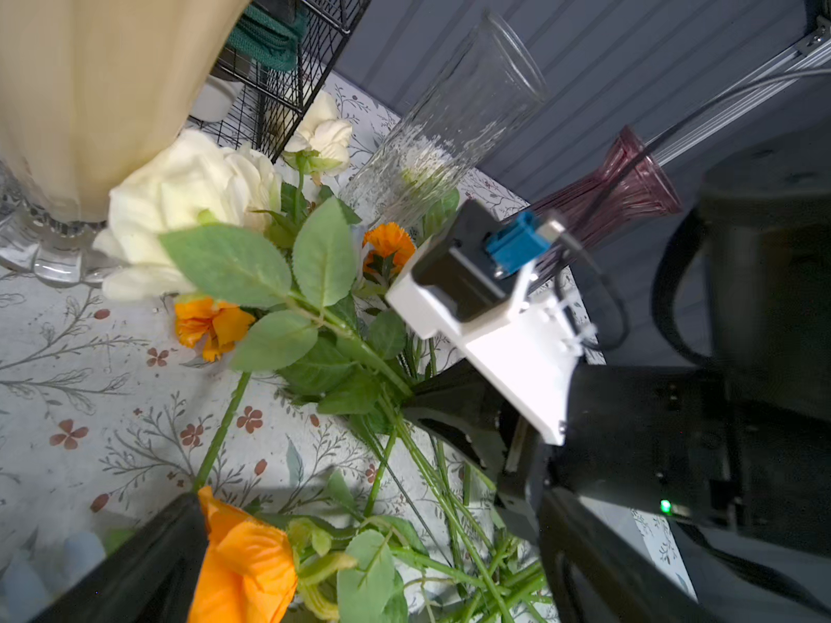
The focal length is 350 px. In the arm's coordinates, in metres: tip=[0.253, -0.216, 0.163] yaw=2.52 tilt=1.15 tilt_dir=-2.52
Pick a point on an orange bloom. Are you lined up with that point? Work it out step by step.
Orange bloom: at (248, 566)
Going straight down, the gripper lands at: (253, 526)
Error right in the picture: about -0.001 m
Error up in the picture: about -0.013 m
Picture right, in the arm's axes = (cos(yaw), sin(yaw)) = (cos(2.52), sin(2.52)) = (-0.813, 0.582)
Picture up, in the arm's axes = (-sin(yaw), cos(yaw)) = (-0.582, -0.813)
Move = error right * picture right + error up * picture up = -0.001 * (-0.813, 0.582) + (-0.013) * (-0.582, -0.813) = (0.008, 0.010) m
Goal = tip + move = (0.253, -0.216) + (0.008, 0.010) = (0.261, -0.206) m
Length of the move = sqrt(0.008^2 + 0.010^2) = 0.013 m
Lined up (within 0.02 m)? 0.013 < 0.02, so yes
